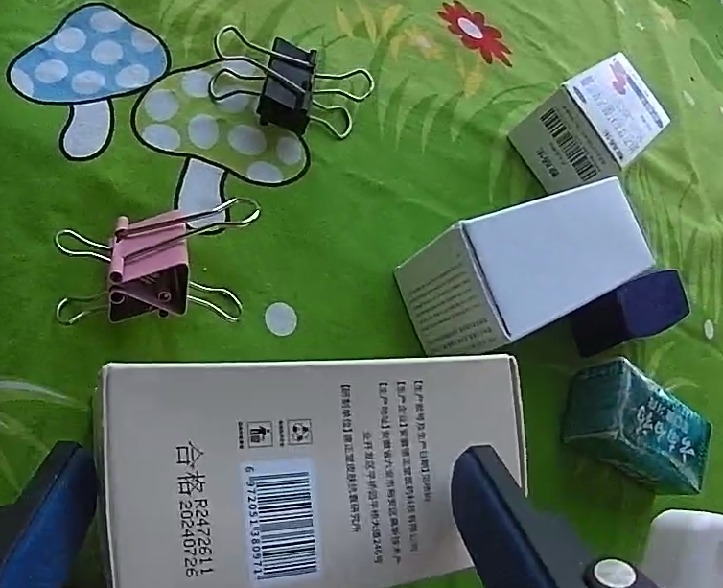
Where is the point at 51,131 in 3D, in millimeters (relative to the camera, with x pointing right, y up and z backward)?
(-92, 50, -156)

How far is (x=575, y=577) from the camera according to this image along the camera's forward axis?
0.08 m

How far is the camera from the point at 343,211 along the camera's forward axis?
0.639ft

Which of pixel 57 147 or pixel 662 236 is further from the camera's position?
pixel 662 236

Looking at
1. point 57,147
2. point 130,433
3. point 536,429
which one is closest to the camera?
point 130,433

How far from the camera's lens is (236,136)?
0.18 m

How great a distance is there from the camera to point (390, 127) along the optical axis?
21.5 cm

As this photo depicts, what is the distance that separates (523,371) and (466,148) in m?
0.09

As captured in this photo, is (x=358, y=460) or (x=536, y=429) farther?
(x=536, y=429)

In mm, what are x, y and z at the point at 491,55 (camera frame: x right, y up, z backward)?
(63, 110, -257)

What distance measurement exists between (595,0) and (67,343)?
14.23 inches

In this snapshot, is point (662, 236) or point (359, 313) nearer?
point (359, 313)

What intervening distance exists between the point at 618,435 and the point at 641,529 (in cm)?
6.9

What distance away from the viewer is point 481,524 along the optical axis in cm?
10.2

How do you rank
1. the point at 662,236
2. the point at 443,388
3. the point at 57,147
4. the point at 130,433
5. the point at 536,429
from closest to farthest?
the point at 130,433, the point at 443,388, the point at 57,147, the point at 536,429, the point at 662,236

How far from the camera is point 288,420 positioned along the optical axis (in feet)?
0.37

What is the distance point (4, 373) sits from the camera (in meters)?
0.14

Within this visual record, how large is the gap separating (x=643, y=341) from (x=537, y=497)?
0.09m

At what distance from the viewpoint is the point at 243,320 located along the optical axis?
0.17 meters

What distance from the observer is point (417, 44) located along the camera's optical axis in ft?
0.78

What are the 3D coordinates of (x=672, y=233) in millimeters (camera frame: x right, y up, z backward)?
(165, 31, -280)

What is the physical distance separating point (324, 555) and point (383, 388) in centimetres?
3.7

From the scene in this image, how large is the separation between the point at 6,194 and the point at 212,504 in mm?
110
